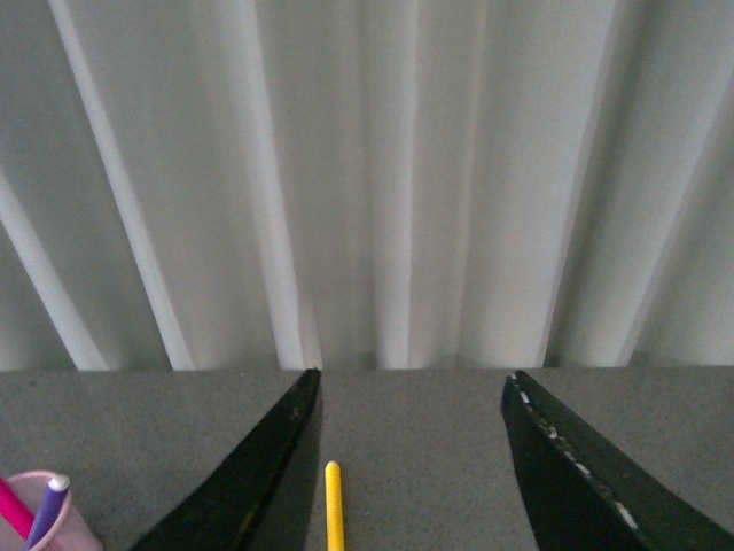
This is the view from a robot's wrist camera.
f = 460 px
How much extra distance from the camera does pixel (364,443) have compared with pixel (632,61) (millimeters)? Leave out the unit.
86
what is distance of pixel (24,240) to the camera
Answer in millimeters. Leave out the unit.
525
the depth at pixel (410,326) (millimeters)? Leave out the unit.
601
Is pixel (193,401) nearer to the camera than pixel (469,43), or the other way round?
pixel (469,43)
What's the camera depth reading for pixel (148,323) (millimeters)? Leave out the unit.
676
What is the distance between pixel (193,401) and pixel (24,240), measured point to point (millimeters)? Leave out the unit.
276
